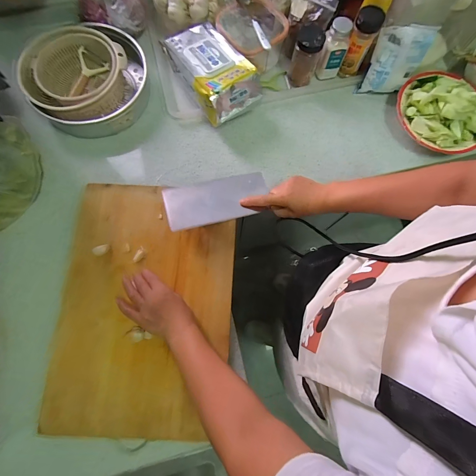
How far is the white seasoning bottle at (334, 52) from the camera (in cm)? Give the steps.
Endpoints: (344, 16), (325, 79)
True span ≈ 14.9 cm
Apparent span = √((344 - 325)² + (79 - 16)²) = 66 px
Focal length ≈ 270 px
Distance = focal length × true span / apparent span = 270 × 14.9 / 66 = 61.0 cm
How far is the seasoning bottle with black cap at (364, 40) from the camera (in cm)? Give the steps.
Endpoints: (376, 5), (344, 77)
True span ≈ 17.7 cm
Apparent span = √((376 - 344)² + (77 - 5)²) = 79 px
Distance = focal length × true span / apparent span = 270 × 17.7 / 79 = 60.5 cm
